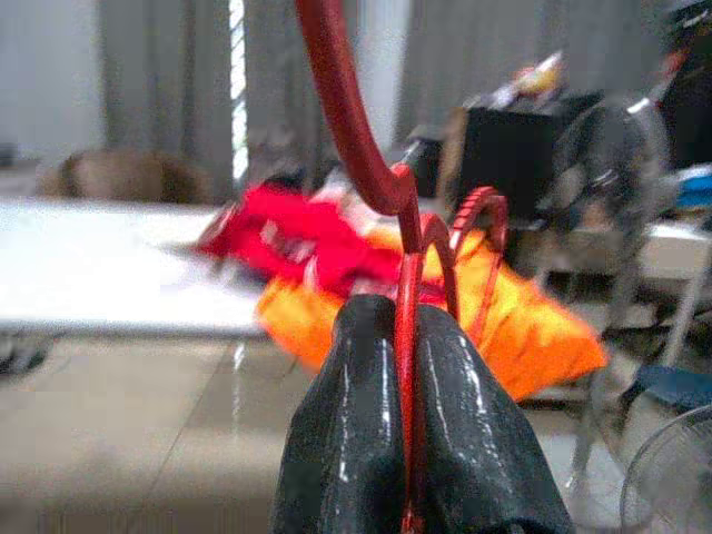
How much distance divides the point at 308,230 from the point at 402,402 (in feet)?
2.145

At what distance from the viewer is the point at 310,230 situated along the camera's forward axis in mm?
714

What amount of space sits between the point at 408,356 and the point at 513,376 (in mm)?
543

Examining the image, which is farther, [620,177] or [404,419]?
[620,177]

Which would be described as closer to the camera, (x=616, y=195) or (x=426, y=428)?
(x=426, y=428)

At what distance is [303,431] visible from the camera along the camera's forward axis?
0.064 m

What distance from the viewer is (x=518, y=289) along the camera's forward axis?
0.683 m

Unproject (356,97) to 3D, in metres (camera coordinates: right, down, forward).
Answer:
(0.000, -0.023, 0.060)

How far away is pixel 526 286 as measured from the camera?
704 millimetres

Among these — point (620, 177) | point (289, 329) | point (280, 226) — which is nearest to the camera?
point (289, 329)

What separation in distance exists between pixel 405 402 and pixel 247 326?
510 mm

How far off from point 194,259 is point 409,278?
0.730m

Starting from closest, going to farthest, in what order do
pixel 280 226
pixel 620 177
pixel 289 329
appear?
pixel 289 329, pixel 280 226, pixel 620 177

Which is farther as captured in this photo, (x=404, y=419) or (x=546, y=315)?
(x=546, y=315)

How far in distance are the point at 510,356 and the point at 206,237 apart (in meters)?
0.480

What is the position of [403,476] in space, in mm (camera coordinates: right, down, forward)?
(6, 28, 60)

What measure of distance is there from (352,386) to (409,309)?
0.023 m

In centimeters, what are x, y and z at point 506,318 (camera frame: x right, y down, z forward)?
(19.2, 6.8, 58.7)

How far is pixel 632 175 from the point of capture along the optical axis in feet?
3.196

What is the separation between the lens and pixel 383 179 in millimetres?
69

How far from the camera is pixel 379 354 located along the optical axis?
71mm

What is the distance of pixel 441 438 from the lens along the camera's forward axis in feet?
0.204

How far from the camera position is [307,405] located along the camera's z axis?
0.068 meters
